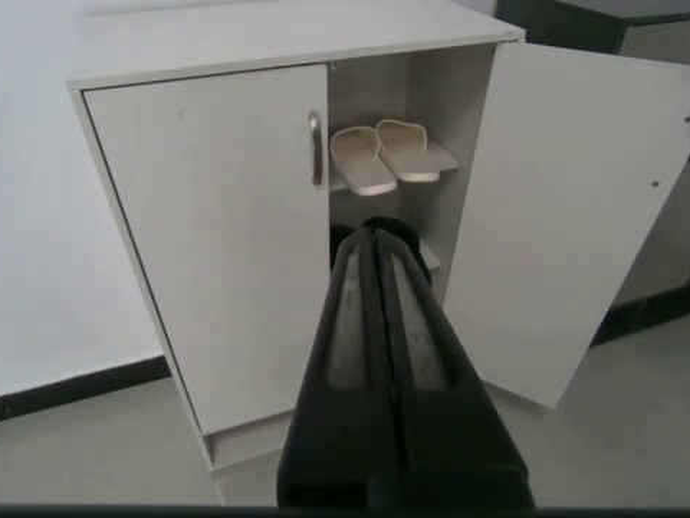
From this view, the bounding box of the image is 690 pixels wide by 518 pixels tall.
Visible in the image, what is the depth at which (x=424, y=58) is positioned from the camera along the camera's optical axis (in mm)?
740

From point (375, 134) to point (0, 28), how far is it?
506 mm

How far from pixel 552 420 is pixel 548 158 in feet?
2.069

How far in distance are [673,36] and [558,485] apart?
76.4cm

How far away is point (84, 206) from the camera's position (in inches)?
29.69

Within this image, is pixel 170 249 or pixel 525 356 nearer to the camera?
pixel 170 249

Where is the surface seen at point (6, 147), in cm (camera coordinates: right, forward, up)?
(-48.7, 66.8, 16.0)

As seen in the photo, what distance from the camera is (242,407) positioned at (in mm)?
766

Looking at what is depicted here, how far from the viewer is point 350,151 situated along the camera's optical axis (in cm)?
69.8

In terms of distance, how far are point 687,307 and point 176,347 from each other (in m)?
1.242

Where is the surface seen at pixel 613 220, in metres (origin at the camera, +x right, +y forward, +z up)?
(0.342, 0.610, 0.049)

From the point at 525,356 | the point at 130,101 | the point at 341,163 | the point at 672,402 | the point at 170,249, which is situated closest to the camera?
the point at 130,101

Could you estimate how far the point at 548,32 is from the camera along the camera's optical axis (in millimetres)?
712

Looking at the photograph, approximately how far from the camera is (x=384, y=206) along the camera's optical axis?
0.969 meters

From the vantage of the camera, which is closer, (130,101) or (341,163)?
(130,101)

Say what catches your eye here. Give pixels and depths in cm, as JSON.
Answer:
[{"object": "white cabinet", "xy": [279, 33], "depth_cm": 50.5}]

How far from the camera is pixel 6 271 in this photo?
2.547ft

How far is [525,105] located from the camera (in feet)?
1.894
